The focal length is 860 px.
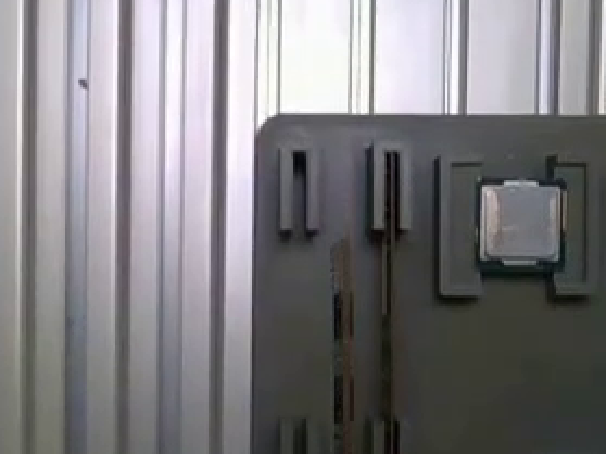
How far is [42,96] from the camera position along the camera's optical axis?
0.36 m

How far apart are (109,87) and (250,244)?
0.286ft

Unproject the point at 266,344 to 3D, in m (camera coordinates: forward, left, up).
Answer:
(0.354, 0.015, -0.049)

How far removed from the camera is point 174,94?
0.36m

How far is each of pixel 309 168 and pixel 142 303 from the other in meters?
0.09

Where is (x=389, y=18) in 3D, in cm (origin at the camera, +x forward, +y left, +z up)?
(36.9, -3.6, 8.5)

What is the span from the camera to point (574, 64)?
371 mm

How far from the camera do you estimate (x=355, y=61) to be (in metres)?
0.37

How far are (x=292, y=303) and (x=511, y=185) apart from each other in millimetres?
99

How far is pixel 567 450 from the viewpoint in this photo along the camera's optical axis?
0.35 meters

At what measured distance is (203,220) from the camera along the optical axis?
0.36m

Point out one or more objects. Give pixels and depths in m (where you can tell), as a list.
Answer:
- grey holder (452, 446): 0.350 m
- processor (520, 222): 0.347 m
- ram (339, 383)

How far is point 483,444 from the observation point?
0.35m

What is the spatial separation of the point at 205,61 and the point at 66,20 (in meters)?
0.06

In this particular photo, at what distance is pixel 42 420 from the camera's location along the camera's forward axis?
0.35m
